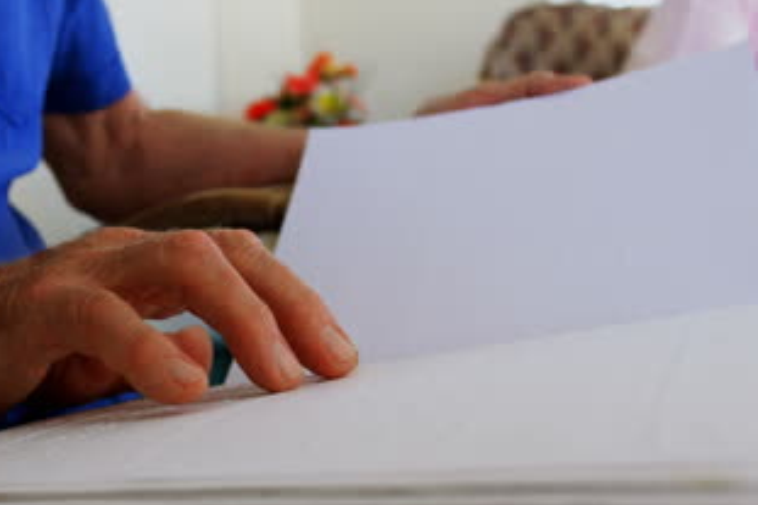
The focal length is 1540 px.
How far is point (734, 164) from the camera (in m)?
0.958
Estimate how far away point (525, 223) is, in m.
0.970
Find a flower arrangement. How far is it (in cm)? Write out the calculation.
Location: (313, 98)
Endpoints: (247, 115), (357, 79)
Apparent size = sqrt((357 - 247)^2 + (115 - 79)^2) = 116 px
Physical size: about 24.0 cm
Distance from the camera = focal length * physical size / apparent size = 1540 * 24.0 / 116 = 318.6 cm
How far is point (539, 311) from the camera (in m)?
0.913
